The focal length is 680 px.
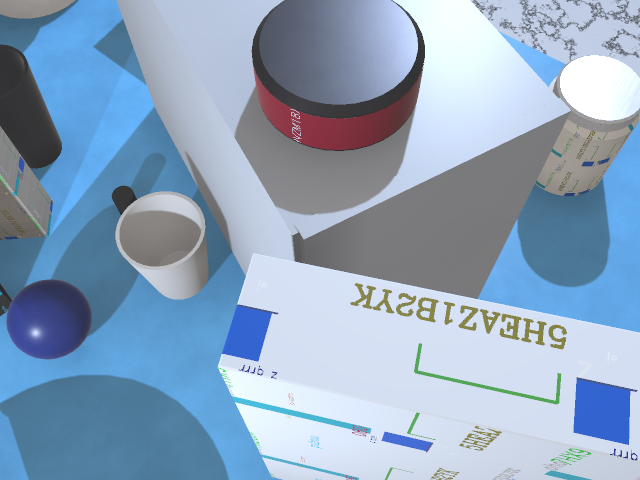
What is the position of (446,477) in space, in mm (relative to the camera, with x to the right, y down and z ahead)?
(70, 131, 374)

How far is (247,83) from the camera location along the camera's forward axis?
1.191 feet

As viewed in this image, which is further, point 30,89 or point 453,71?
point 30,89

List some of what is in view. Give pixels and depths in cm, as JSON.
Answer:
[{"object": "cap", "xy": [123, 197], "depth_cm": 63.1}, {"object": "ball", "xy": [49, 319], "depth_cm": 53.8}, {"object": "cup", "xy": [165, 242], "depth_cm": 61.4}, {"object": "jar", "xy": [591, 122], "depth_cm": 55.8}]

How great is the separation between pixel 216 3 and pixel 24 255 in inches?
14.13

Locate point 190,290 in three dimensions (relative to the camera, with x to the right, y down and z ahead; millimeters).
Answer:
(-114, 44, 597)

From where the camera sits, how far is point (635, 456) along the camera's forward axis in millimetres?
260

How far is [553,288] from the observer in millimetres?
612

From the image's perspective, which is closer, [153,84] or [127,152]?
[153,84]

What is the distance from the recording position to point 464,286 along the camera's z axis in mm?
523

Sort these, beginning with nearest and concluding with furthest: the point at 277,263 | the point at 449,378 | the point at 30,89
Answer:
1. the point at 449,378
2. the point at 277,263
3. the point at 30,89

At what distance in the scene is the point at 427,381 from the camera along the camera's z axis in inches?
10.81

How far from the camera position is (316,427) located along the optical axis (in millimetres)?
338

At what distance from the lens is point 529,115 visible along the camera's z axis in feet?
1.149

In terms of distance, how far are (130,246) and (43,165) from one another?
181mm

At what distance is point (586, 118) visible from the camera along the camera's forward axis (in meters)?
0.558

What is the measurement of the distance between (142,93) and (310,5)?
0.425 meters

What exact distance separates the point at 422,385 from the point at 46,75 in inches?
24.36
